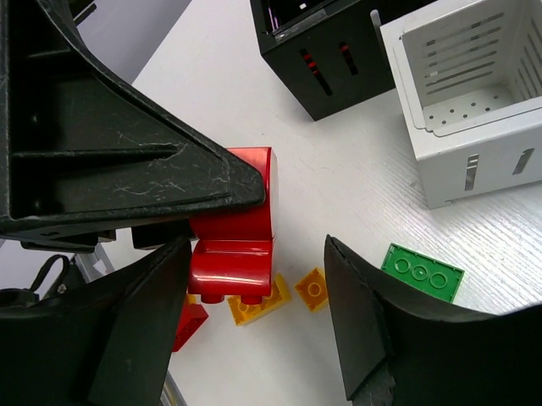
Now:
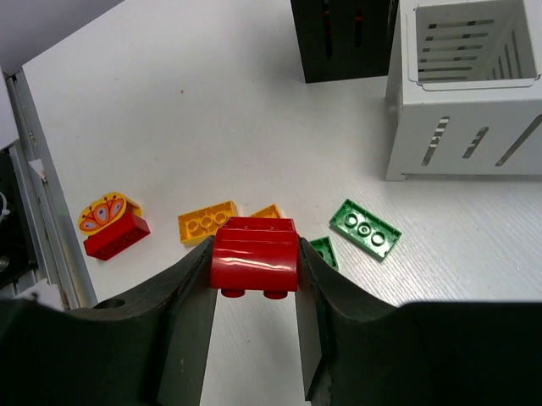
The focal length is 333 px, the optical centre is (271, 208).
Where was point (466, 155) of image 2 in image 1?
[516, 171]
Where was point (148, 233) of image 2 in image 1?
[206, 317]
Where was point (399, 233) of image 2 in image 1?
[461, 271]
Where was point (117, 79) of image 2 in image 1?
hidden
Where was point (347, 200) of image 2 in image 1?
[392, 245]
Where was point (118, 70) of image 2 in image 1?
hidden
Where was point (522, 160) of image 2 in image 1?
out of view
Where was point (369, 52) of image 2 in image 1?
[370, 74]
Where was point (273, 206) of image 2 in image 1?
[315, 270]
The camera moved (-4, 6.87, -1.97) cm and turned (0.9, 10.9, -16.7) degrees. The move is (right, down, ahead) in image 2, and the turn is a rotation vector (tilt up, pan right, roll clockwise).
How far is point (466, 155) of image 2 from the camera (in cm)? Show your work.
Match in image 1: (516, 171)
Lens distortion: small
Without the rotation = (516, 171) rotated by (-0.9, -10.9, 16.7) degrees = (430, 236)
Disparity in y = 236 - 155 = 81 px
Pixels from centre = 236 - 208 = 28 px
Depth = (focal length * move down - pixels from centre * move ahead) / disparity = (333 * 6.87 - 28 * (-1.97)) / 81 = (2287.71 - (-55.16)) / 81 = 2342.87 / 81 = 28.9 cm
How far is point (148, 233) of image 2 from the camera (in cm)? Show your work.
Match in image 1: (206, 317)
Lens distortion: small
Without the rotation = (206, 317) rotated by (-0.9, -10.9, 16.7) degrees = (105, 296)
Disparity in y = 296 - 233 = 63 px
Pixels from centre = 296 - 208 = 88 px
Depth = (focal length * move down - pixels from centre * move ahead) / disparity = (333 * 6.87 - 88 * (-1.97)) / 63 = (2287.71 - (-173.36)) / 63 = 2461.07 / 63 = 39.1 cm
